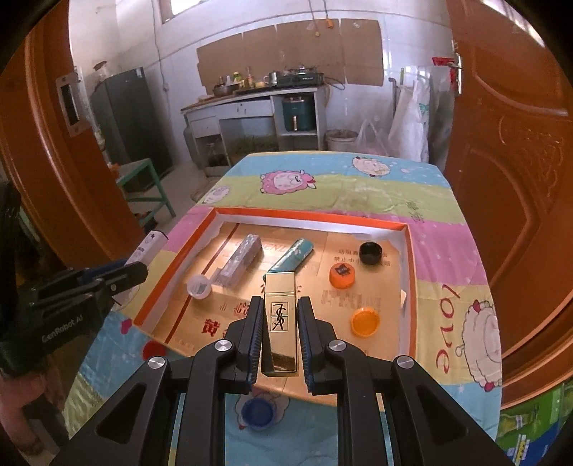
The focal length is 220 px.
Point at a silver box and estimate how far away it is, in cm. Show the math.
Position in the image: (242, 264)
Edge pixels: (219, 285), (260, 239)
Span in pixels = √((260 − 219)² + (285 − 239)²) = 62 px
Actual span ≈ 8.2 cm
Distance = focal length × actual span ÷ span in pixels = 220 × 8.2 ÷ 62 = 29.1 cm
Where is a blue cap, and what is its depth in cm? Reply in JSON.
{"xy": [257, 413], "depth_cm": 15.5}
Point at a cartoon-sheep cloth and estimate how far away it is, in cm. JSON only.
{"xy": [322, 179], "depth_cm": 43.0}
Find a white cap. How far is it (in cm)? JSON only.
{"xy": [199, 286], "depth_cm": 25.6}
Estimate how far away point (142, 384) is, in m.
0.047
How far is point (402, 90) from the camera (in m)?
1.068
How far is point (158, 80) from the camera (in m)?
1.792
